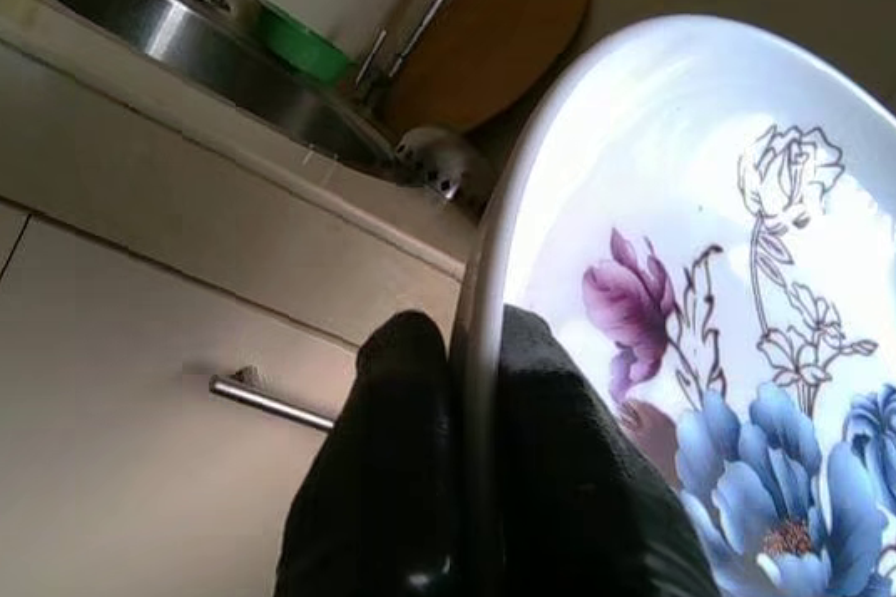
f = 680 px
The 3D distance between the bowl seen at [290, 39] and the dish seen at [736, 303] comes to 0.728 m.
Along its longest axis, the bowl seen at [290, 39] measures 0.122 m.
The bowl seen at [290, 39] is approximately 0.046 m in width.
